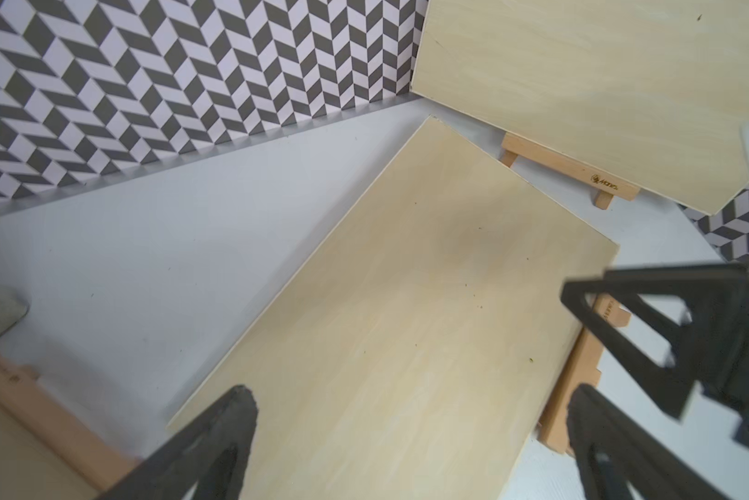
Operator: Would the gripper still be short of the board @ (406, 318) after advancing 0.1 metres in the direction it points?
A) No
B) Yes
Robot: B) Yes
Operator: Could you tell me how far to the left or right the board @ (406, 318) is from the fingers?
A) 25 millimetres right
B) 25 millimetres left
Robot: A) 25 millimetres right
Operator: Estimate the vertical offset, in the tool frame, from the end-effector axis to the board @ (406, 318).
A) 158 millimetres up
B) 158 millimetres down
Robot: B) 158 millimetres down
